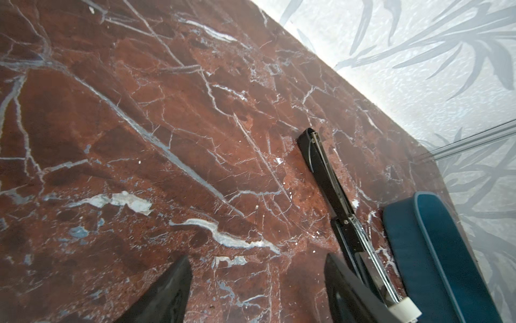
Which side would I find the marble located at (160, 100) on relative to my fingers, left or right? left
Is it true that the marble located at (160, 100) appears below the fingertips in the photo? no
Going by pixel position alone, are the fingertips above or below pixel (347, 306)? above
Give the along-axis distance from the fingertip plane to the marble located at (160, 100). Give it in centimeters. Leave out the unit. 15.6
